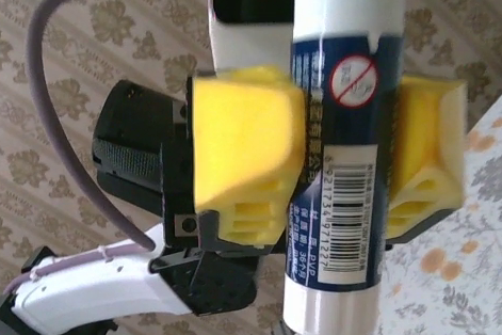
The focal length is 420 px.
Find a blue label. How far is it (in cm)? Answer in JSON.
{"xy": [349, 80], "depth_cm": 8.6}
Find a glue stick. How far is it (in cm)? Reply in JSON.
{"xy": [349, 16], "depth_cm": 8.4}
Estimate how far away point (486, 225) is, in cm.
53.8
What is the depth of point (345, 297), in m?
0.098
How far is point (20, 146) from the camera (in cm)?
70.4
